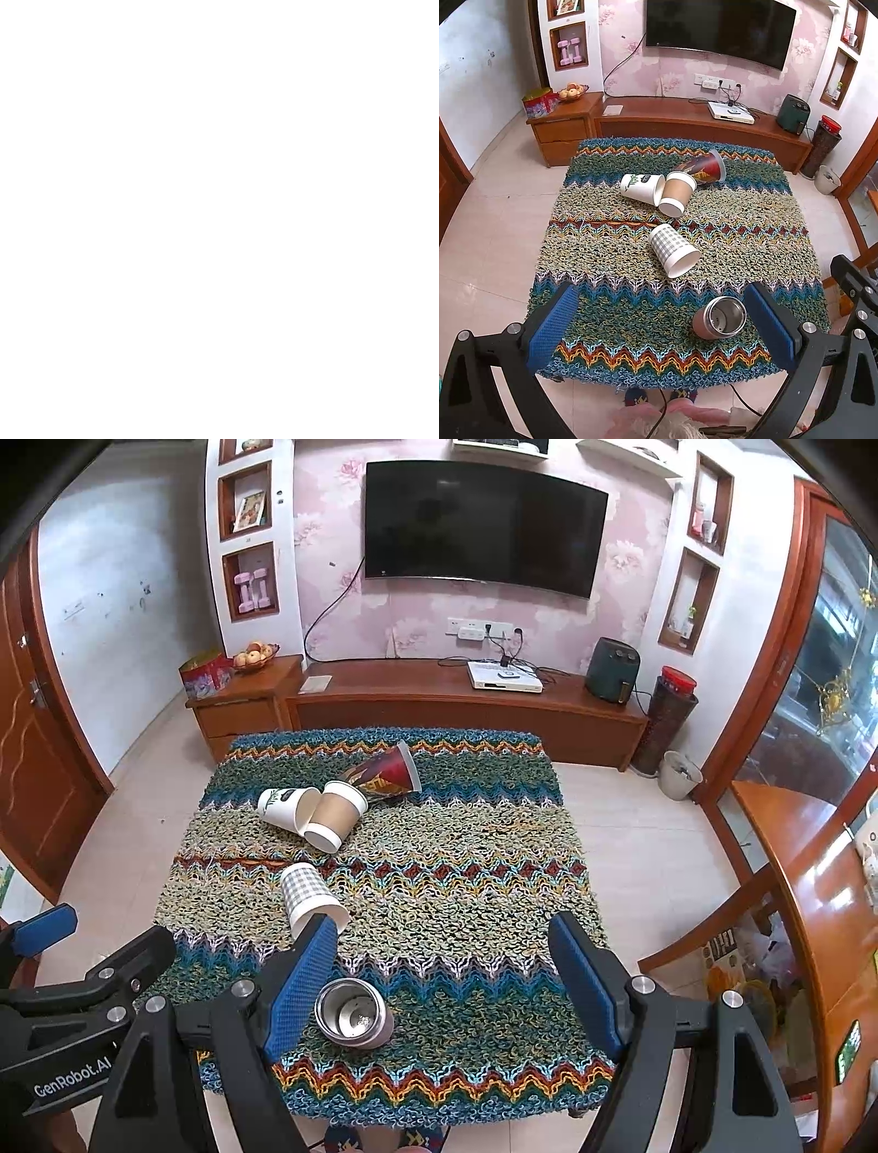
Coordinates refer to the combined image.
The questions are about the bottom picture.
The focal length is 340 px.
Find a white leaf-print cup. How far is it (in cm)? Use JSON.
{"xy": [288, 808], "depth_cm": 43.8}
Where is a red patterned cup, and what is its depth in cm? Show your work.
Location: (384, 771)
Endpoints: (374, 755), (388, 797)
Apparent size = √((388 - 374)² + (797 - 755)²) = 44 px
Physical size ≈ 6.7 cm
Distance from the camera = focal length × physical size / apparent size = 340 × 6.7 / 44 = 51.8 cm
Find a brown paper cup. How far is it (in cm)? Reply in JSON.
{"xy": [337, 815], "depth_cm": 44.5}
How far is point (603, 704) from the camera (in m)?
1.48
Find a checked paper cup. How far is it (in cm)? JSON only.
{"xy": [309, 897], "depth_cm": 35.0}
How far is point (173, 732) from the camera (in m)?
1.77
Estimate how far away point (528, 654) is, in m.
1.62
